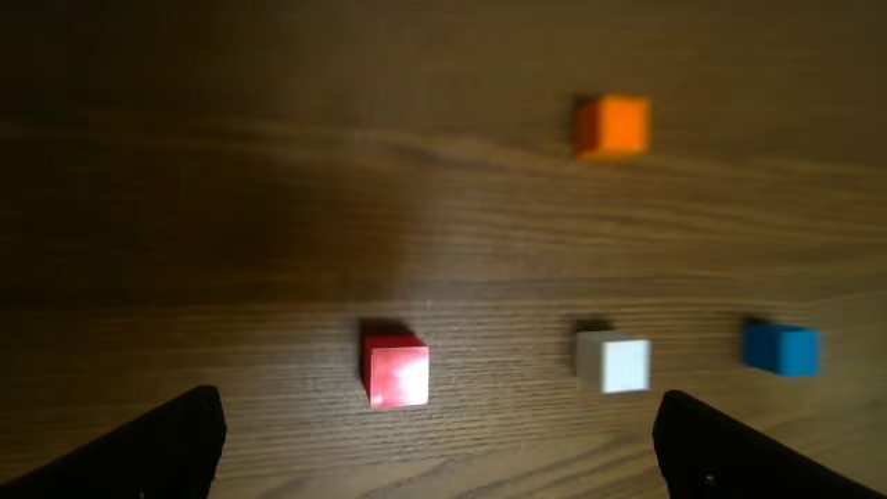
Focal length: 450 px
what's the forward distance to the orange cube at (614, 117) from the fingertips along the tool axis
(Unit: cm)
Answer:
About 16.0 cm.
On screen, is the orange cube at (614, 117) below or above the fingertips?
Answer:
Above.
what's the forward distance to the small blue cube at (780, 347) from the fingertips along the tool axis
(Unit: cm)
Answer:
About 14.0 cm.
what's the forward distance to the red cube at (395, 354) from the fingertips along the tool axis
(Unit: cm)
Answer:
About 8.2 cm.
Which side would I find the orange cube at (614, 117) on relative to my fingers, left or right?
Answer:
Right.
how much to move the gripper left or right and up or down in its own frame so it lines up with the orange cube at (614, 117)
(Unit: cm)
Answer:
Right: 8.5 cm, up: 3.6 cm.
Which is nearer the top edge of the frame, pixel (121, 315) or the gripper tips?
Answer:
Pixel (121, 315).
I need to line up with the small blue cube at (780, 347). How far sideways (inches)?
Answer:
Right: 7.7 in.
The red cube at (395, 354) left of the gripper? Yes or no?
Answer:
Yes.
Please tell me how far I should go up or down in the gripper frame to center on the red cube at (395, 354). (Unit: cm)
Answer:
Down: 5.1 cm.
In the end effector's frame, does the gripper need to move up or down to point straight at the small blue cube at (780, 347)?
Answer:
Down.
